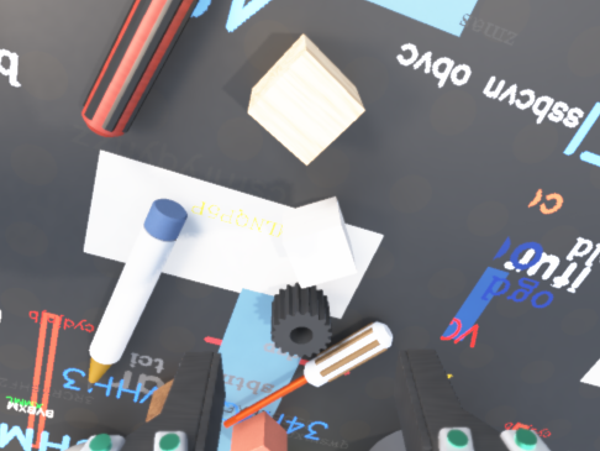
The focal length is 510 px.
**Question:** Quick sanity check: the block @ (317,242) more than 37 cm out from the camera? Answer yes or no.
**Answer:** no

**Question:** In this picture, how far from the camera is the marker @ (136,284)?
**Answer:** approx. 23.5 cm

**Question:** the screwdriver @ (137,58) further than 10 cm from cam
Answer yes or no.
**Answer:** yes

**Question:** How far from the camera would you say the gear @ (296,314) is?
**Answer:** approx. 23.8 cm

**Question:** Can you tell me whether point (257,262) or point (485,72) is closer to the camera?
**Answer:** point (485,72)

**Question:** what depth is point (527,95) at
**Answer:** approx. 21.0 cm

